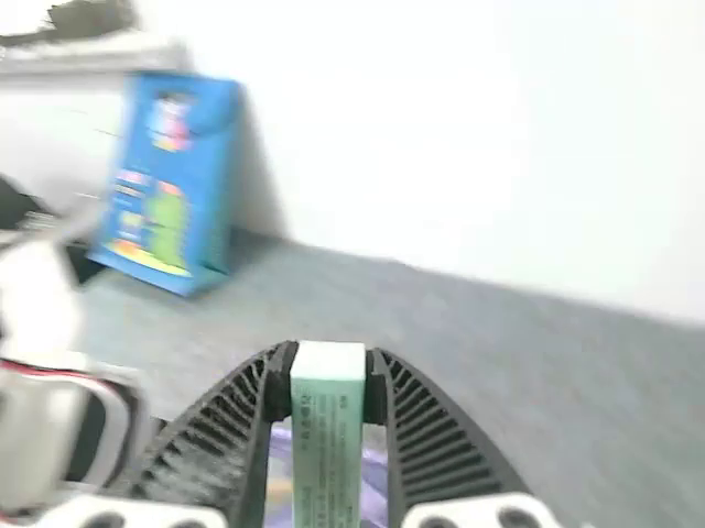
To be in the horizontal centre of the wrist-camera image, the blue box at (x=171, y=182) would need to be nudged to the right.
In camera directions, the green box at (x=324, y=441) must be moved to the blue box at (x=171, y=182) by 9.6in left, 6.0in up and 21.1in forward.
